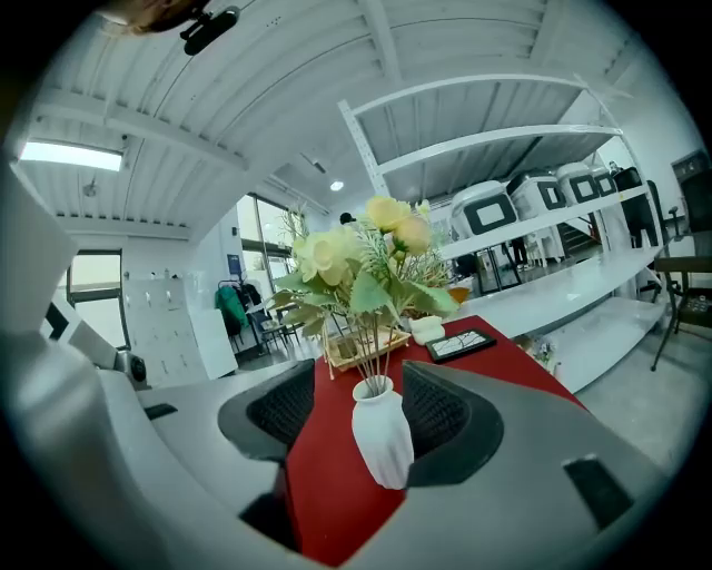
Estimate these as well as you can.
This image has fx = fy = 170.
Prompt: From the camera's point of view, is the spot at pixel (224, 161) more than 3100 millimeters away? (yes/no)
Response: No.

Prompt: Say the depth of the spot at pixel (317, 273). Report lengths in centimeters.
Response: 13.9 centimeters.

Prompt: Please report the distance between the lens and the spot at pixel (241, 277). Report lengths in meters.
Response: 3.182 meters.

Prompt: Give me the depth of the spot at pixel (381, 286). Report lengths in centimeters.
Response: 11.5 centimeters.

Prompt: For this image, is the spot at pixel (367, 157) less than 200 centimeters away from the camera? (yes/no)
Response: Yes.

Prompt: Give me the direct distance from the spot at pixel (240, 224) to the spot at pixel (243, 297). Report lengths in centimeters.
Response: 218.0 centimeters.

